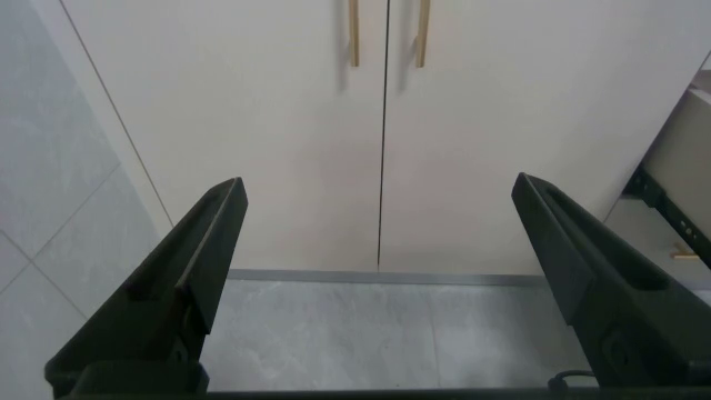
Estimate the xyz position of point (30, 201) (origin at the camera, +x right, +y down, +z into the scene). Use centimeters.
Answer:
(-39.8, -0.2, 44.2)

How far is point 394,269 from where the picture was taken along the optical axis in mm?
751

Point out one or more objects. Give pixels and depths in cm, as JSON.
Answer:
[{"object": "cabinet doors", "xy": [384, 122], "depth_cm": 51.6}]

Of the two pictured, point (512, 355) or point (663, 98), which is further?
point (512, 355)

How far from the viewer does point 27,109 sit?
431 millimetres

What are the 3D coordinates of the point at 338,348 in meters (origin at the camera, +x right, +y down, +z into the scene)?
(-0.031, 0.300, 0.747)

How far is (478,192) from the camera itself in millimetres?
599

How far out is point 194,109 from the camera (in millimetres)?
509

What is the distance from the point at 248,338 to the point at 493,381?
50.3cm

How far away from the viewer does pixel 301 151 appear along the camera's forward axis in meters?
0.552

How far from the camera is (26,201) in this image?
0.436 metres

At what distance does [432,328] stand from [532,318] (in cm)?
22.5

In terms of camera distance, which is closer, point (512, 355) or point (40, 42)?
point (40, 42)

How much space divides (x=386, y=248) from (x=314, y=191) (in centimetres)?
19.5

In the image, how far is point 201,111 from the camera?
20.13 inches

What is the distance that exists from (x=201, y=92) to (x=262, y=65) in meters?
0.099

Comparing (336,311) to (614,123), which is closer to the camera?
(614,123)

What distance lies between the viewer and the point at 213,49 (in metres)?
0.450
